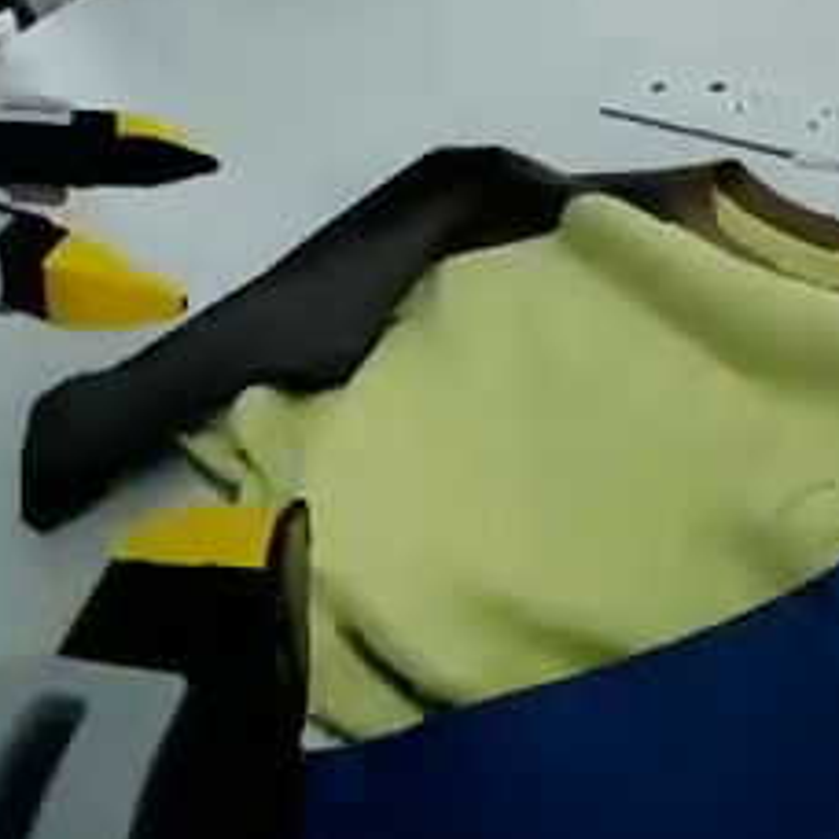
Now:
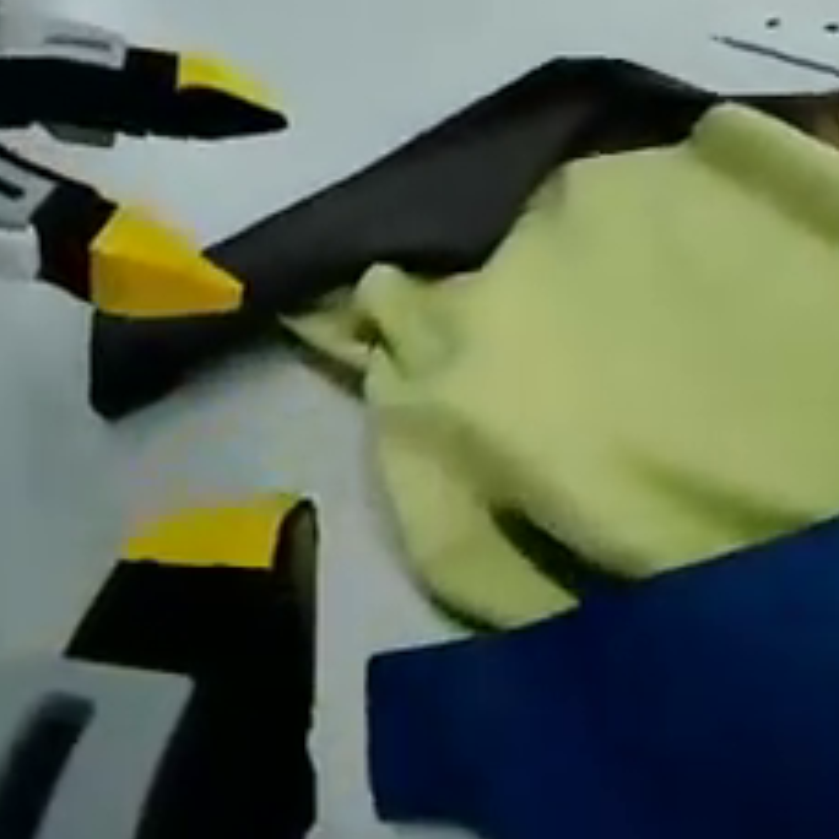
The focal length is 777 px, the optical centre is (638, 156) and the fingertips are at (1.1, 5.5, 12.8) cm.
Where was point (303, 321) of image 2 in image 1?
[195, 439]
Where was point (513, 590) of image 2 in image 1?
[368, 709]
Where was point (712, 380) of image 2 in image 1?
[560, 497]
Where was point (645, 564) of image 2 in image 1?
[477, 693]
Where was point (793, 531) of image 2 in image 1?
[619, 660]
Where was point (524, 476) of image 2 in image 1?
[363, 609]
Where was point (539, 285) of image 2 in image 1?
[401, 400]
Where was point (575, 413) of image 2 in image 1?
[420, 543]
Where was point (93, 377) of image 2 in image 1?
[25, 490]
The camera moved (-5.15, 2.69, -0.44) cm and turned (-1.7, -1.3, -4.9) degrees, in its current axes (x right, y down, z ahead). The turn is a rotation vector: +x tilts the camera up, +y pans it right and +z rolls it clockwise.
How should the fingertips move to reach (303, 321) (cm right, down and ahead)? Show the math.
Same point in image 1: (195, 439)
Lens distortion: too large to triangulate
Depth ≈ 26.5 cm
Right of the camera ≈ -12.4 cm
Down from the camera ≈ 6.1 cm
From the fingertips = (right, down, depth) − fingertips = (-12.4, 6.1, 26.5) − (1.1, 5.5, 12.8) = (-13.5, 0.6, 13.7) cm
Between the fingers? no
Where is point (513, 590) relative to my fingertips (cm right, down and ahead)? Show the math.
Same point in image 1: (368, 709)
Lens distortion: too large to triangulate
Depth ≈ 17.6 cm
Right of the camera ≈ -3.2 cm
Down from the camera ≈ 11.2 cm
From the fingertips = (right, down, depth) − fingertips = (-3.2, 11.2, 17.6) − (1.1, 5.5, 12.8) = (-4.3, 5.7, 4.8) cm
Between the fingers? no
